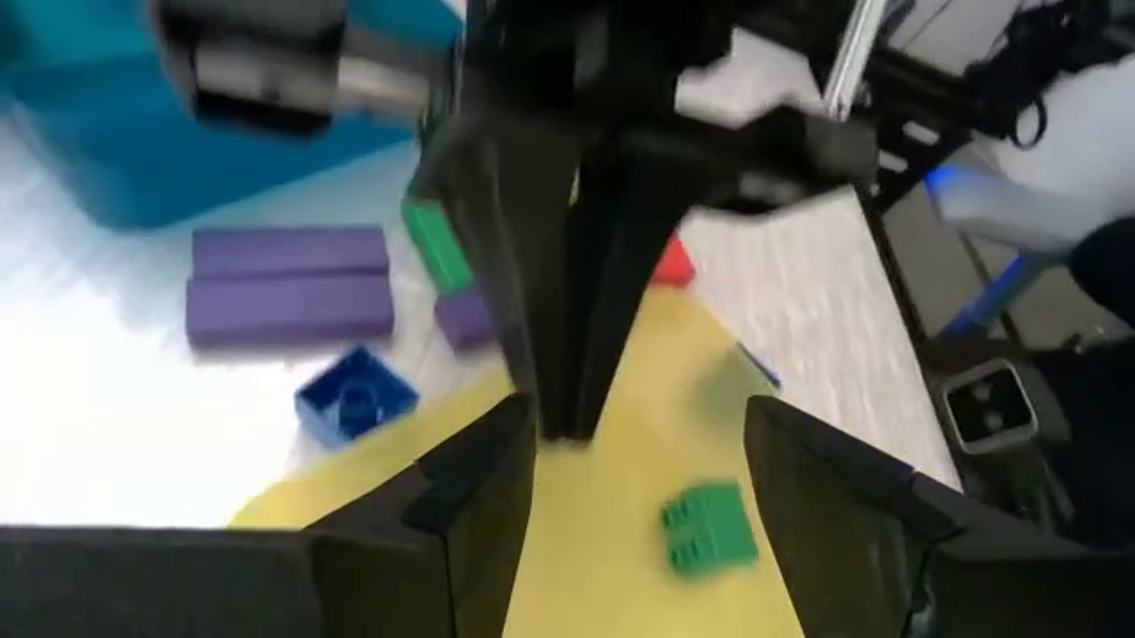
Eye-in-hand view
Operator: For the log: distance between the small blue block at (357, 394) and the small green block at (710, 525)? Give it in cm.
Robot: Roughly 14.3 cm.
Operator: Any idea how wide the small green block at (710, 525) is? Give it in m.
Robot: Roughly 0.035 m.
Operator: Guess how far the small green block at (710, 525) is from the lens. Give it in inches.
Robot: Roughly 8.7 in.
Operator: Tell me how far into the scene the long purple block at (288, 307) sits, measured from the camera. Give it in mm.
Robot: Roughly 230 mm.
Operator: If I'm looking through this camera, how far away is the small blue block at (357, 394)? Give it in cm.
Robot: Roughly 21.4 cm.
